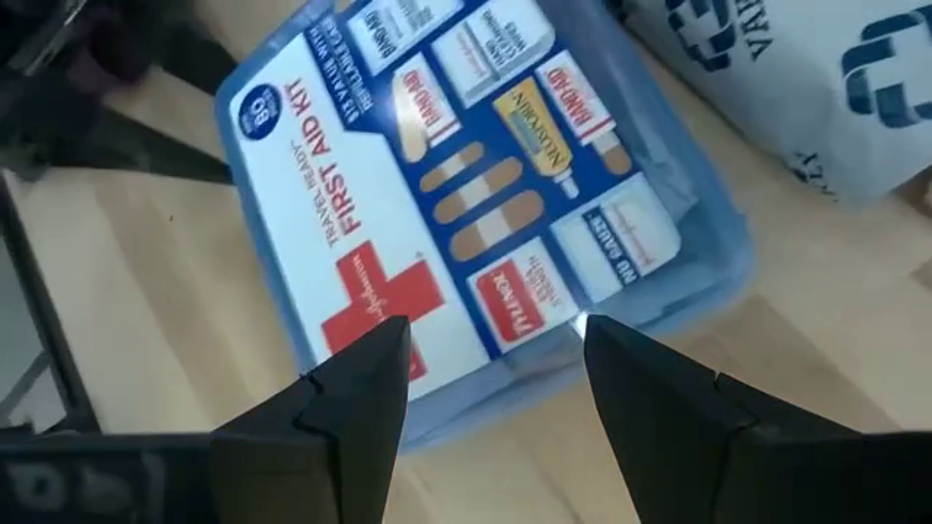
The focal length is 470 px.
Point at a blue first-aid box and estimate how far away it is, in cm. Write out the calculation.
Location: (457, 205)
Edge pixels: (272, 284), (589, 74)
Apparent size = sqrt((589 - 272)^2 + (284 - 74)^2) = 380 px
Actual size ≈ 11.6 cm
Distance from the camera = focal length * actual size / apparent size = 470 * 11.6 / 380 = 14.3 cm
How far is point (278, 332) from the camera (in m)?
0.213
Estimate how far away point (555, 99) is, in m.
0.125
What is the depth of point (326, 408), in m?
0.064
